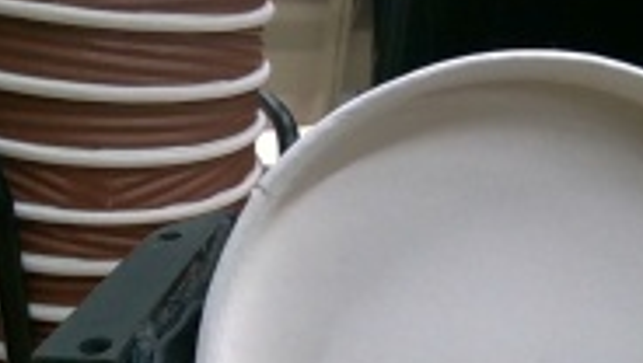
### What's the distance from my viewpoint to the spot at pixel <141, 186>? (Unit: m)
The camera is 0.189m from the spot at pixel <141, 186>.

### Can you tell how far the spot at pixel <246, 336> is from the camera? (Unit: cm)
Approximately 8.6cm.

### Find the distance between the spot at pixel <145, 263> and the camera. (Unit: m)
About 0.091m from the camera.

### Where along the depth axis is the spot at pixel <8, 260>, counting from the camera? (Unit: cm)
Its depth is about 18.6cm.

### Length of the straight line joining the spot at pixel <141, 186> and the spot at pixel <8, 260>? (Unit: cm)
It comes to 3.4cm.

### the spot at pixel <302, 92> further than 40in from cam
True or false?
true

